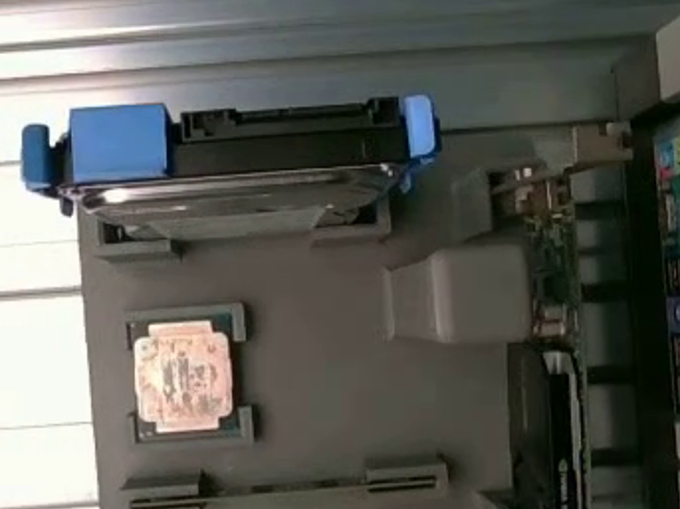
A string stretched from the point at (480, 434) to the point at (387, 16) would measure 20.3 centimetres.
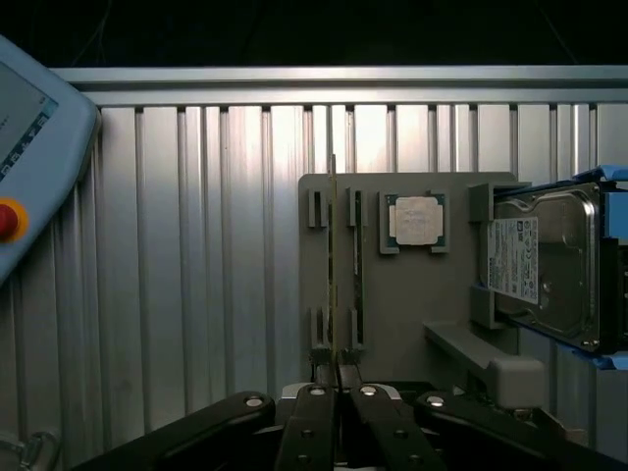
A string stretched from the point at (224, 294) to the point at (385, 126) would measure 22.1 centimetres.
